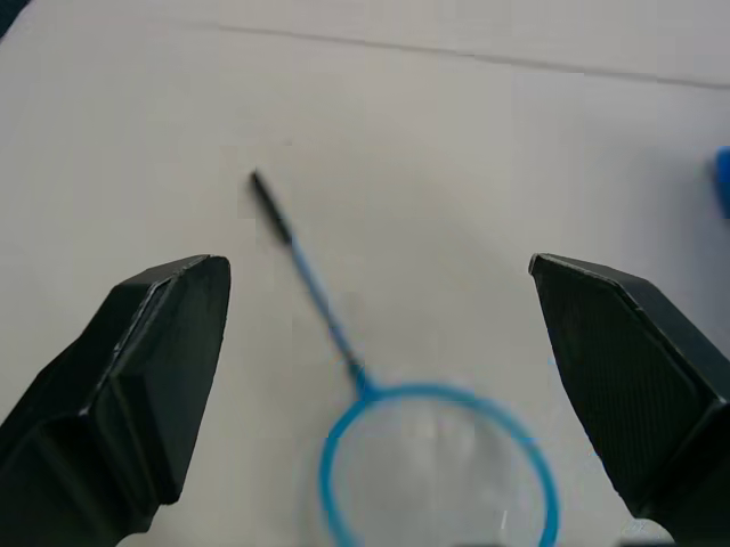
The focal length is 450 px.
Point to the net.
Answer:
[394,423]

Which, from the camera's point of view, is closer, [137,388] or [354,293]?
[137,388]

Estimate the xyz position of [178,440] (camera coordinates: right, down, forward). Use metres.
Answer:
(-0.029, 0.027, 0.070)

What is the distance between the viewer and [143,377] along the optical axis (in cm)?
6.0

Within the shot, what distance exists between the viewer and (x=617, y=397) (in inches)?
2.73

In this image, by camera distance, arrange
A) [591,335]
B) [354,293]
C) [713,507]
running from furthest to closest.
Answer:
[354,293] → [591,335] → [713,507]

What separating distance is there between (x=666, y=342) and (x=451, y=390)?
0.267 feet

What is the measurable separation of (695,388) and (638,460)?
0.02m

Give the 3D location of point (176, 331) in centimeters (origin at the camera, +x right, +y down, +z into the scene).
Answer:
(-2.9, 0.9, 6.9)

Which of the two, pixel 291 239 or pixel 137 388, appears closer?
pixel 137 388

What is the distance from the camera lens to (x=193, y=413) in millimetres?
76

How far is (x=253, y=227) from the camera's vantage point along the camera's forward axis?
179 millimetres

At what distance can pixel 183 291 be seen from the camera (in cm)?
7.2

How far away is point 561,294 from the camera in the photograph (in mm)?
89

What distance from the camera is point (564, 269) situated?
0.288ft

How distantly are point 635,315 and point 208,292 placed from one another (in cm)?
7.3

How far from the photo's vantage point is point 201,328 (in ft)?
0.27

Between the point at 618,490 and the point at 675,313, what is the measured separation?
32 mm
